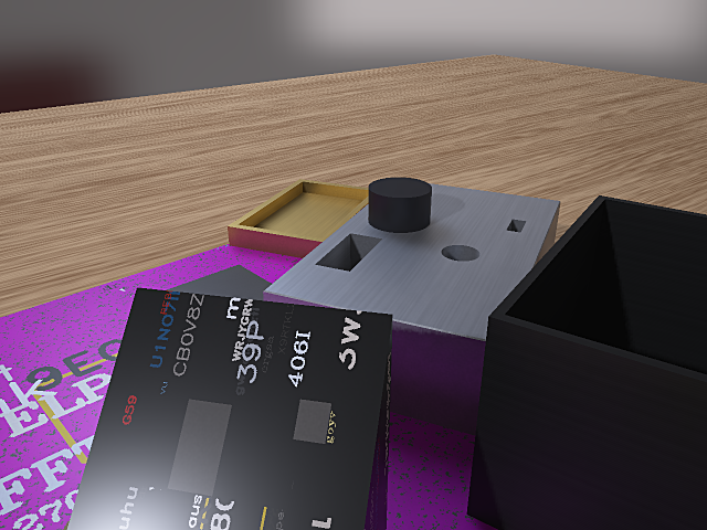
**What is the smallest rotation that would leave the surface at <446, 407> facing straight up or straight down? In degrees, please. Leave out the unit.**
90

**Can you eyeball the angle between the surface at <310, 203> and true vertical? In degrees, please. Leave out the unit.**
90

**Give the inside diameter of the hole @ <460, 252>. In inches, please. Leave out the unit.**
0.6

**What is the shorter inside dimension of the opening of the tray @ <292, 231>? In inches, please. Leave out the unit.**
2.1

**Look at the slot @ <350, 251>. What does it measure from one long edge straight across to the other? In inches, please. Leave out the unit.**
0.6

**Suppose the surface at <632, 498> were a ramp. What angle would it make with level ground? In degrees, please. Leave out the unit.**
90

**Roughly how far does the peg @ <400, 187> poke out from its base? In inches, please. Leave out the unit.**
0.7

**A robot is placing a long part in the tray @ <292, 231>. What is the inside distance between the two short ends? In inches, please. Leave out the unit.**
3.4

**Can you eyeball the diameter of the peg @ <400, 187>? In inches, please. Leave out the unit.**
1.2

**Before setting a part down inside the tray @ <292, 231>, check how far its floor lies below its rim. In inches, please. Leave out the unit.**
0.3

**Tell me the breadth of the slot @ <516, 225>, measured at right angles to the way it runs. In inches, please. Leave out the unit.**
0.3

